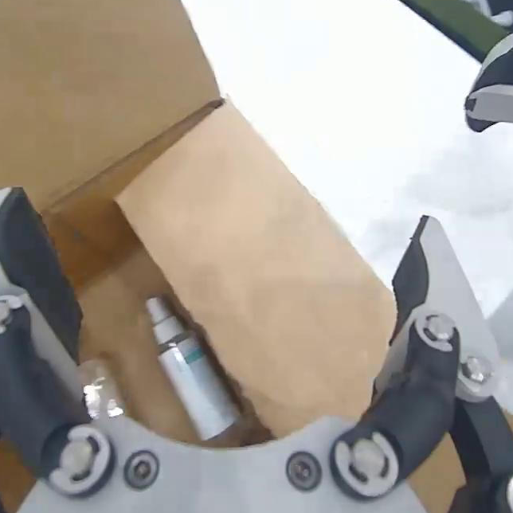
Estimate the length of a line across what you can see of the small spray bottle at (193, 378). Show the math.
Real size ≈ 12.4 cm
Edges: (151, 298), (222, 432)
Apparent size = √((222 - 151)² + (432 - 298)²) = 152 px
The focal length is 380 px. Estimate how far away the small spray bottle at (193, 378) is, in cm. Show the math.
Depth = focal length · real size / apparent size = 380 · 12.4 / 152 = 31.0 cm
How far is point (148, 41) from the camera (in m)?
0.245
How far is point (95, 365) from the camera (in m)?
0.339
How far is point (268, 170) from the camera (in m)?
0.275
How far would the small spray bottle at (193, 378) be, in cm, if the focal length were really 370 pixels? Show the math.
Depth = focal length · real size / apparent size = 370 · 12.4 / 152 = 30.2 cm
